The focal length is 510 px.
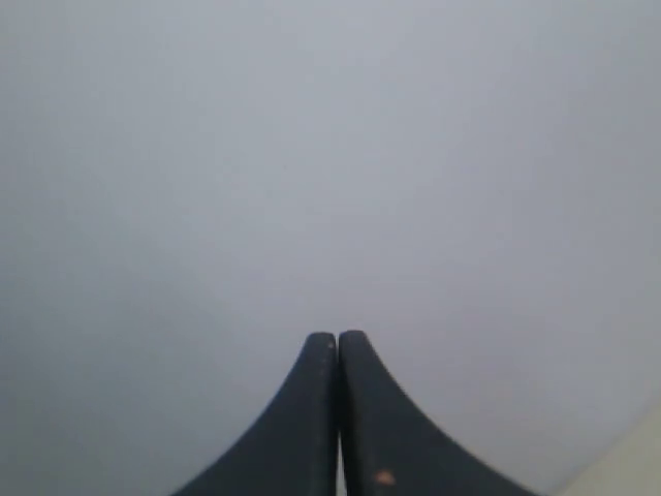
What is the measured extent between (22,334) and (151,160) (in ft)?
0.794

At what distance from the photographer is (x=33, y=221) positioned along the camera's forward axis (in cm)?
54.2

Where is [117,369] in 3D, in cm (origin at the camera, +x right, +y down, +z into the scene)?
(-23.1, 15.4, 55.9)

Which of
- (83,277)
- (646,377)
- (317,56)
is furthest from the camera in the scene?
(646,377)

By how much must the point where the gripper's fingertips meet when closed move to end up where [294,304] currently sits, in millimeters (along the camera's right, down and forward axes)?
(-38, 47, 416)

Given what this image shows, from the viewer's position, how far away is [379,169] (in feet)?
1.707

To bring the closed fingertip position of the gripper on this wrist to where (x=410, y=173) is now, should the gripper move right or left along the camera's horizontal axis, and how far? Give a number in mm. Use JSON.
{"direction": "right", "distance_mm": 82}

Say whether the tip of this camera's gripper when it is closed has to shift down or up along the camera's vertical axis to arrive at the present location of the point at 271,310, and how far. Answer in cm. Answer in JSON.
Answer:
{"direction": "down", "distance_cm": 5.3}

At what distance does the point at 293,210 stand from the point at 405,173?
12.1cm

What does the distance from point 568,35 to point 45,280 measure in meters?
0.603

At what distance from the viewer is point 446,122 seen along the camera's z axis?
0.513m

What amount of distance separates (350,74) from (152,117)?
20.6 cm

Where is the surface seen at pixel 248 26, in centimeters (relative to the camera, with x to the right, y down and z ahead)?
(-8.0, -19.9, 50.6)

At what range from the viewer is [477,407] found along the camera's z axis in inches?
24.17

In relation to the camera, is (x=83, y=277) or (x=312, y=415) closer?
(x=312, y=415)

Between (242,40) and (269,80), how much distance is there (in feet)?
0.150

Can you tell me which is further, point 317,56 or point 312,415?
point 317,56

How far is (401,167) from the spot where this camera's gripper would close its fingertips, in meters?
0.418

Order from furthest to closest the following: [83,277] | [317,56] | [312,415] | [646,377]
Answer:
[646,377]
[83,277]
[317,56]
[312,415]

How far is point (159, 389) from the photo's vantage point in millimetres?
556

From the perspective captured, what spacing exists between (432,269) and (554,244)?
14.8 centimetres

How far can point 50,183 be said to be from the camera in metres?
0.535

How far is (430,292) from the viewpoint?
540 mm

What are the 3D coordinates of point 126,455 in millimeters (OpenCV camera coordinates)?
(-226, 254, 574)

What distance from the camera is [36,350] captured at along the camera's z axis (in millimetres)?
564

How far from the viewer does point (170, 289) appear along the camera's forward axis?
54.3 cm

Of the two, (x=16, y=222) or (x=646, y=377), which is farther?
(x=646, y=377)
